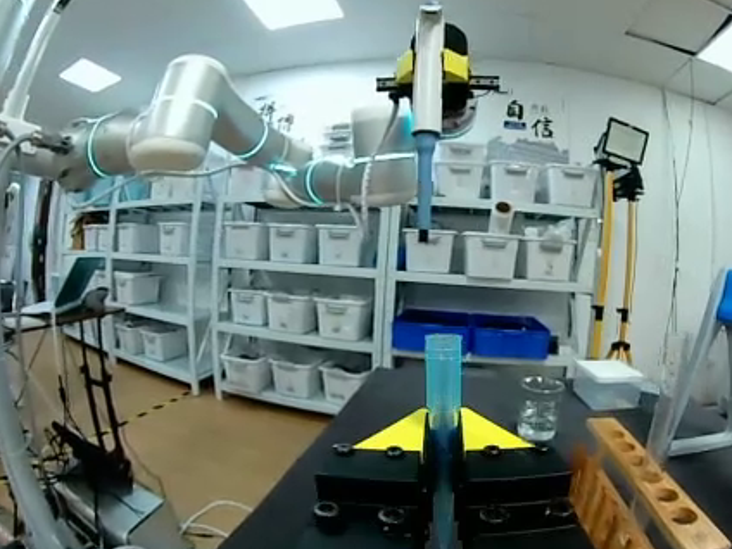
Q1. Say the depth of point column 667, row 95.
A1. It's about 1.90 m away.

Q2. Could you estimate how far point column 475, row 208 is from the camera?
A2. Its depth is about 1.91 m.

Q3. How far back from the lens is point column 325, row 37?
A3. I'd estimate 2.28 m.

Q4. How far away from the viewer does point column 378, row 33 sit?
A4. Its depth is about 2.19 m.

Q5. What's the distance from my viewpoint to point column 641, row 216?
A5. Roughly 2.02 m.

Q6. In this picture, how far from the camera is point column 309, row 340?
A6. It's about 2.13 m away.

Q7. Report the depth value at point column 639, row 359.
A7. Maybe 2.02 m.

